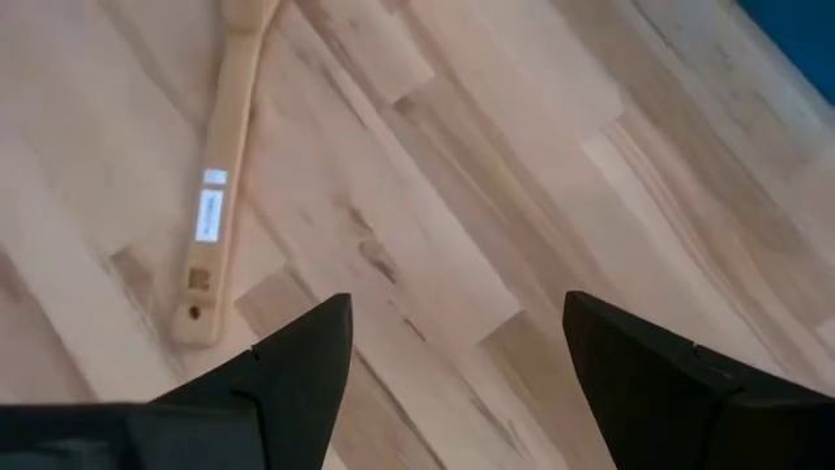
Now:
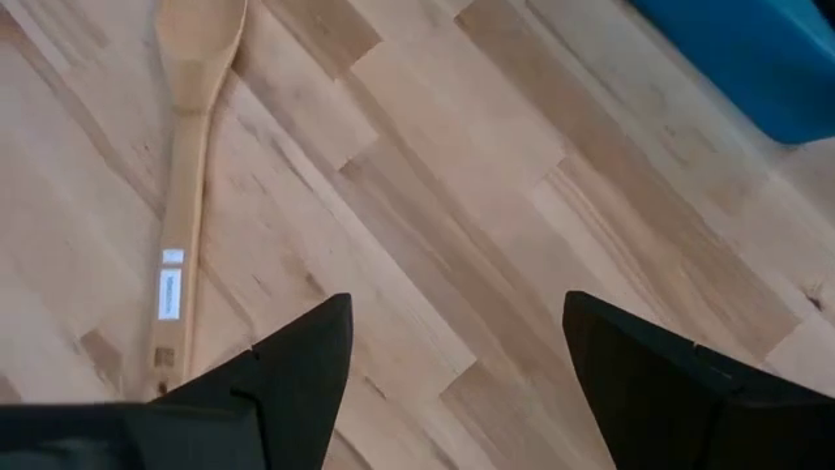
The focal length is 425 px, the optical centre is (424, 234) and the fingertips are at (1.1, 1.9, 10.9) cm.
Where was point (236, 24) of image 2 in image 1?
out of view
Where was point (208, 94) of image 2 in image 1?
[262, 13]
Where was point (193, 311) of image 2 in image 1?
[232, 235]
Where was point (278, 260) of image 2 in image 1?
[324, 192]
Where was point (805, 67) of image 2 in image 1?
out of view
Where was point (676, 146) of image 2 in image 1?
[737, 109]
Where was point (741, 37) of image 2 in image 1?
out of view
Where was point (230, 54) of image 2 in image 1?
out of view
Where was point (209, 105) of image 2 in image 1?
[263, 25]
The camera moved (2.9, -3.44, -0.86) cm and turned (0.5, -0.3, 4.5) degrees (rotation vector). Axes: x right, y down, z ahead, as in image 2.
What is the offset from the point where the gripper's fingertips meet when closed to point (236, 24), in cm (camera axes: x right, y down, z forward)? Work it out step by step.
In image 1: out of view, so can't triangulate
Depth ~ 27.1 cm
Right of the camera ~ -12.2 cm
Down from the camera ~ -13.6 cm
From the fingertips = (right, down, depth) - fingertips = (-12.2, -13.6, 27.1) - (1.1, 1.9, 10.9) = (-13.3, -15.5, 16.2) cm
Between the fingers? no
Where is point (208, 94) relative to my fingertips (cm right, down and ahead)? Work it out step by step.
In image 1: (262, 13)
Lens distortion: small
Without the rotation = (262, 13) rotated by (-0.5, 0.3, -4.5) degrees = (249, 31)
Shift in y = 31 - 94 = -63 px
Pixels from centre = 31 - 234 = -203 px
Depth = (focal length * move down - pixels from centre * move ahead) / shift = (425 * (-3.44) - (-203) * (-0.86)) / (-63) = (-1462 - 174.58) / (-63) = -1636.58 / (-63) = 26.0 cm
Right of the camera ~ -13.4 cm
Down from the camera ~ -8.7 cm
From the fingertips = (right, down, depth) - fingertips = (-13.4, -8.7, 26.0) - (1.1, 1.9, 10.9) = (-14.5, -10.6, 15.1) cm
Between the fingers? no
